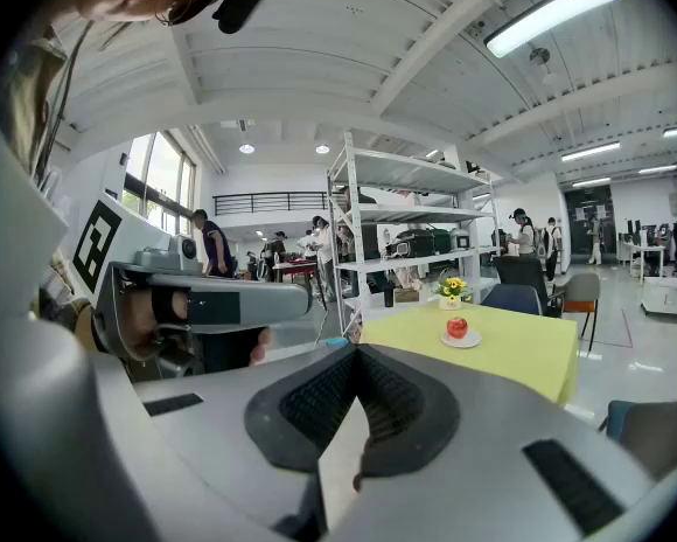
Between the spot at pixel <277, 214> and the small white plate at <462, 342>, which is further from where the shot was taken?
the spot at pixel <277, 214>
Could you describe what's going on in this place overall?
This is a bright, busy indoor workspace with a white beamed ceiling, where several people are standing around in the background. A gripper fills the foreground, facing a table with a yellow cloth that holds a fruit on a dish and a small pot of flowers. Shelving, chairs and other equipment fill the rest of the room.
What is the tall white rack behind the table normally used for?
It is normally used for storing things on its shelves.
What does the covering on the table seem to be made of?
Fabric, by the look of it
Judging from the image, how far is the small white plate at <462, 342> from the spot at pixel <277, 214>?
702 cm
